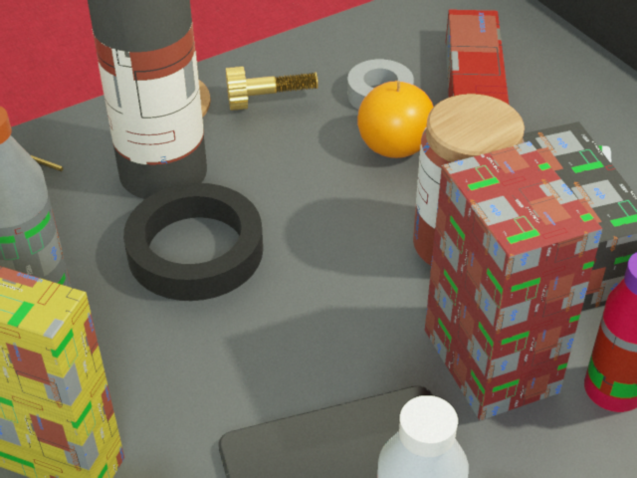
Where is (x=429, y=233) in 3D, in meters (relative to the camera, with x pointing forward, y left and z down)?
(0.811, -0.085, -0.004)

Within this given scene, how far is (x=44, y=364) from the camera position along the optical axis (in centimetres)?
59.6

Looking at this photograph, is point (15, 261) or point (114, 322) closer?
point (15, 261)

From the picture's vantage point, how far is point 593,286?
2.585ft

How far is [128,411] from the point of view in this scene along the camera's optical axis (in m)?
0.742

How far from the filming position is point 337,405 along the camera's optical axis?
0.735 metres

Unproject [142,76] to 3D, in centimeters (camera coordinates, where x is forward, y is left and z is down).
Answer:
(80.4, 13.3, -12.3)

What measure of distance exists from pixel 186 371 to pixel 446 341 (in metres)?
0.188

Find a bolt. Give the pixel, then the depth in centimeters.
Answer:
[263, 86], 96.8 centimeters

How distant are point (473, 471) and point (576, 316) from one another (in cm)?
12.4

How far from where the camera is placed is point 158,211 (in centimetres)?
85.5

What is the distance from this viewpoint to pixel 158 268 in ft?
2.646

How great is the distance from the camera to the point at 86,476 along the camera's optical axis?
67.2cm

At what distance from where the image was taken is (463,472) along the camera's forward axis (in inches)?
22.96

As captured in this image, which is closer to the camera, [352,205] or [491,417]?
[491,417]

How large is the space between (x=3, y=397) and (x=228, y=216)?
27.8 centimetres

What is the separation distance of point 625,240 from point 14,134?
21.22 inches

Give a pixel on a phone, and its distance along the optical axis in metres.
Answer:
[318, 440], 0.715 metres

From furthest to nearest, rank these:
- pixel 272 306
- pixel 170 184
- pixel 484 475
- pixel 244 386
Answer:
pixel 170 184 → pixel 272 306 → pixel 244 386 → pixel 484 475
